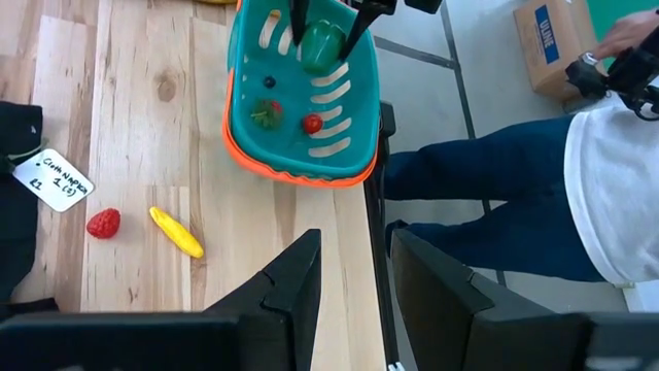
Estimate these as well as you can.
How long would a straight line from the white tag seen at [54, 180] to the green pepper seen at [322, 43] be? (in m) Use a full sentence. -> Between the white tag seen at [54, 180] and the green pepper seen at [322, 43], the distance is 0.27 meters.
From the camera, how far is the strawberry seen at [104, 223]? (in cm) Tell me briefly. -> The strawberry seen at [104, 223] sits 29 centimeters from the camera.
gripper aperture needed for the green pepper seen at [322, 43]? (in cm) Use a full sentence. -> The real width of the green pepper seen at [322, 43] is roughly 4 centimeters.
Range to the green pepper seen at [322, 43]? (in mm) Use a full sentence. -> The distance from the camera to the green pepper seen at [322, 43] is 328 millimeters.
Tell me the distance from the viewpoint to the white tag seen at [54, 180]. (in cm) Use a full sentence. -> Relative to the camera, the white tag seen at [54, 180] sits at a depth of 29 centimeters.
